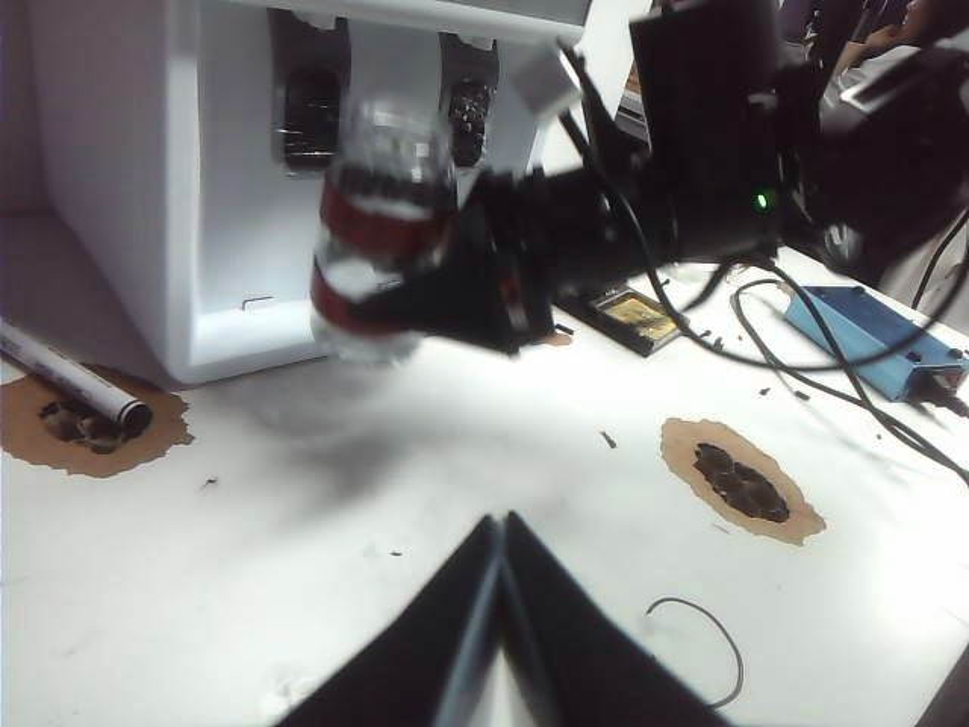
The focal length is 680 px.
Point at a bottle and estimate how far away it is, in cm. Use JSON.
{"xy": [388, 182], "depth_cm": 29.8}
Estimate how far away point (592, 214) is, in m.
0.305
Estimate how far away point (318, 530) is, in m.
0.364
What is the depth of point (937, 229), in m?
0.284
